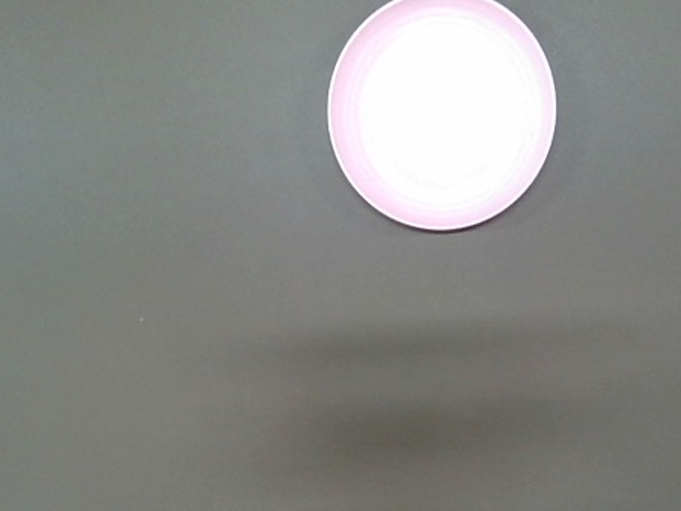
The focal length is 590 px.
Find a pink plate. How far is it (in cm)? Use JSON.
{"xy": [442, 107], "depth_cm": 51.7}
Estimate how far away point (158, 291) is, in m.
0.572
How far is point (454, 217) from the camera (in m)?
0.534
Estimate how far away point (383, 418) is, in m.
0.593
